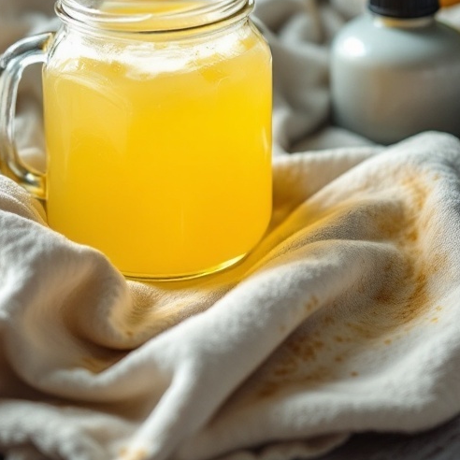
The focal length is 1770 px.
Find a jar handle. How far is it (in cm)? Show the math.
Pixel: (8, 109)
Endpoints: (14, 179), (20, 40)
Apparent size = √((20 − 14)² + (179 − 40)²) = 139 px
Real size ≈ 5.3 cm
Depth = focal length × real size / apparent size = 1770 × 5.3 / 139 = 67.5 cm
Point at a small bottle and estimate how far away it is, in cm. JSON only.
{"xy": [402, 60], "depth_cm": 73.3}
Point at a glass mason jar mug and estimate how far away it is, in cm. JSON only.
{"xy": [150, 109], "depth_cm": 62.0}
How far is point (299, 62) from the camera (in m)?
0.786
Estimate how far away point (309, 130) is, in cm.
76.2
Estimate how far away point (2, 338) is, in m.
0.583
